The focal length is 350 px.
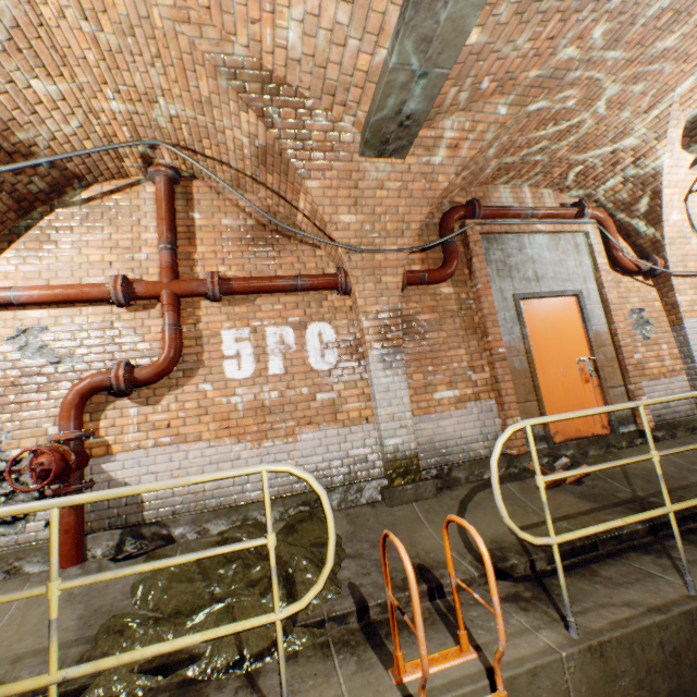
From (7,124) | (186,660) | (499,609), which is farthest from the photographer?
(7,124)

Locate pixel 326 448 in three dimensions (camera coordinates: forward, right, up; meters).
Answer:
(4.22, -0.27, -1.21)

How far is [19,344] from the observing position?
374 cm

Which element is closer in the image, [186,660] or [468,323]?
[186,660]

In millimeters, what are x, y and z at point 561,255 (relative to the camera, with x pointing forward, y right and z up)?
(5539, 3384, 1480)

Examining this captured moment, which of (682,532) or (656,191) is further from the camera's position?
(656,191)

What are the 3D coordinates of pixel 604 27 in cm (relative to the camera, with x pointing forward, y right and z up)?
(330, 243, 304)

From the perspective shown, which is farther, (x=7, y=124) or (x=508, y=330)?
(x=508, y=330)

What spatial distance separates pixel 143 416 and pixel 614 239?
7.35m

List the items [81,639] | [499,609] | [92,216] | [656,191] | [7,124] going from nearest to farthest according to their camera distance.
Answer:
1. [499,609]
2. [81,639]
3. [7,124]
4. [92,216]
5. [656,191]

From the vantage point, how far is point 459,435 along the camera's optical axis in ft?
15.2

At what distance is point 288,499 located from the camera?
3.92m

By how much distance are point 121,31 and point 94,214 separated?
207 cm

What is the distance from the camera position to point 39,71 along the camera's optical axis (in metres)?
2.95

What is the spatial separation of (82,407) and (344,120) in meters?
4.05

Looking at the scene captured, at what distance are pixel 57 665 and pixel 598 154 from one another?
7.43 meters

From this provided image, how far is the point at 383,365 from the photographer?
14.4 feet

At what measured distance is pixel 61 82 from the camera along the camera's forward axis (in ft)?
10.1

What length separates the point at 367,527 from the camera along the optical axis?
370 centimetres

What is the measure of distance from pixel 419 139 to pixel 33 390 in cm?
500

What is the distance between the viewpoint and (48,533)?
3.46m

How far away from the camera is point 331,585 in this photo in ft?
9.30

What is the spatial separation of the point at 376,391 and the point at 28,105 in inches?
172
